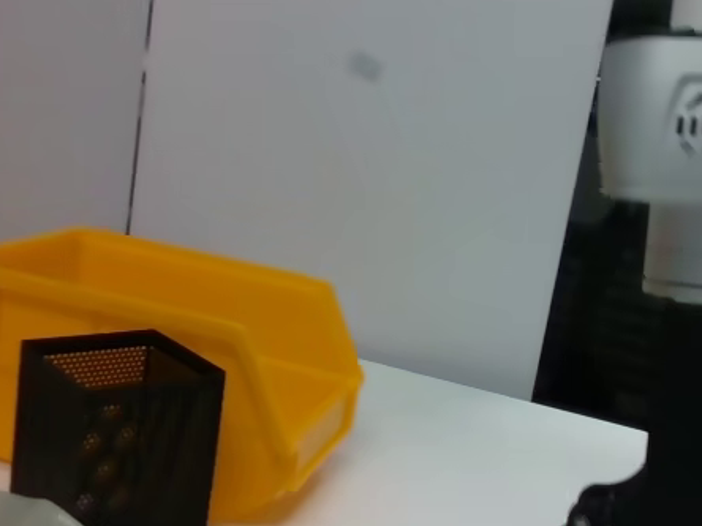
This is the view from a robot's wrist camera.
Q: what is distance of the spot at (5, 239) to the camera
I need it in millimetres. Roughly is fine.
A: 725
Q: What's the straight distance from the bin at (171, 327) over to the holder at (117, 460) in millimetres? Roughly is fine.
A: 96
Q: Where along the depth axis is the spot at (539, 122), counting from the camera in millimetres? Roughly is fine.
A: 826
